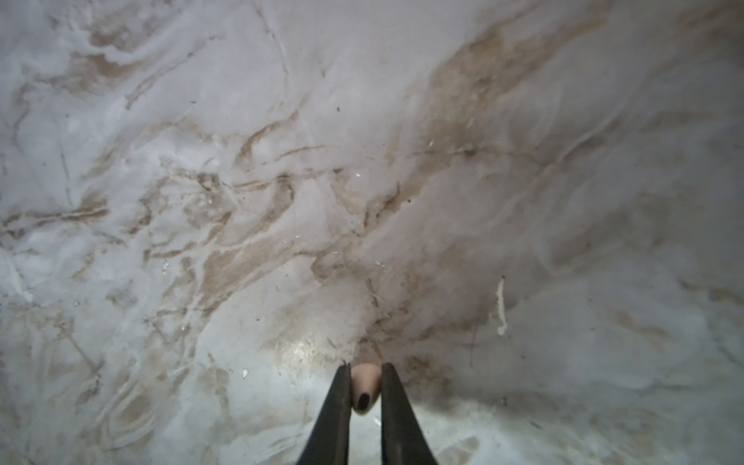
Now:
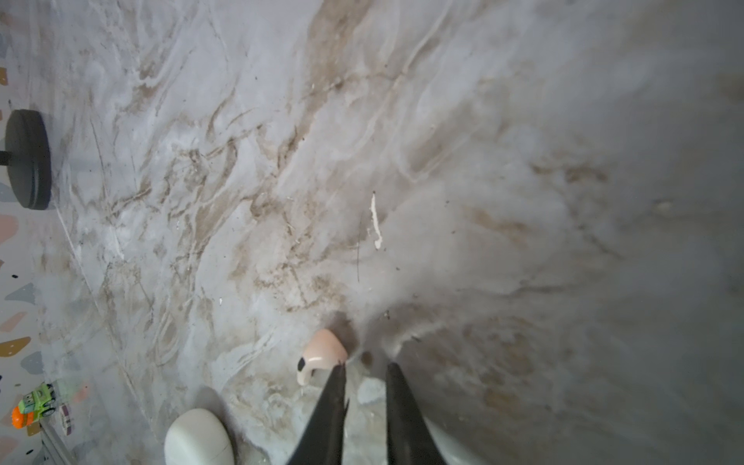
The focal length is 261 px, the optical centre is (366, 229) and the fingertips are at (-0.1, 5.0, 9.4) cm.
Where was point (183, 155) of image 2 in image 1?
[185, 176]
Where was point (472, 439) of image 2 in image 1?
out of view
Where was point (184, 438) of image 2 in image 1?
out of view
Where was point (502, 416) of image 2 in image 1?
out of view
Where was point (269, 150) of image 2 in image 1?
[351, 202]
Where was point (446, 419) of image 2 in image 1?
out of view
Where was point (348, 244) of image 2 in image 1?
[462, 326]
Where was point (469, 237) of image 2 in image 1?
[609, 335]
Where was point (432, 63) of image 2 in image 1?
[592, 161]
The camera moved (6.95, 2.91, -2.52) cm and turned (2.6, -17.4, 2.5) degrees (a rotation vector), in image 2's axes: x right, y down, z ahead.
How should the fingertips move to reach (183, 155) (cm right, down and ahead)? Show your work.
Match in image 1: (185, 176)
Lens distortion: small
Without the rotation = (185, 176) rotated by (-2.6, 17.4, -2.5) degrees = (284, 200)
Disparity in x = 284 - 183 = 101 px
Pixels from centre = 284 - 366 = -82 px
Depth = (focal length · move right - pixels from centre · move ahead) / disparity = (261 · 6.95 - (-82) · (-2.52)) / 101 = (1813.95 - 206.64) / 101 = 1607.31 / 101 = 15.9 cm
Right of the camera ≈ -11.2 cm
Down from the camera ≈ -4.2 cm
From the fingertips = (right, down, depth) - fingertips = (-11.2, -4.2, 15.9) - (-0.1, 5.0, 9.4) = (-11.1, -9.2, 6.5) cm
If I closed now, would that point be between the fingertips? no
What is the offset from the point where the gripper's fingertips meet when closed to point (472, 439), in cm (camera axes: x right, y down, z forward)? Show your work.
Match in image 1: out of view, so can't triangulate
Estimated depth ≈ 8.4 cm
Right of the camera ≈ 3.5 cm
Down from the camera ≈ 6.4 cm
From the fingertips = (right, down, depth) - fingertips = (3.5, 6.4, 8.4) - (-0.1, 5.0, 9.4) = (3.6, 1.4, -1.0) cm
If I closed now, would that point be between the fingertips? maybe
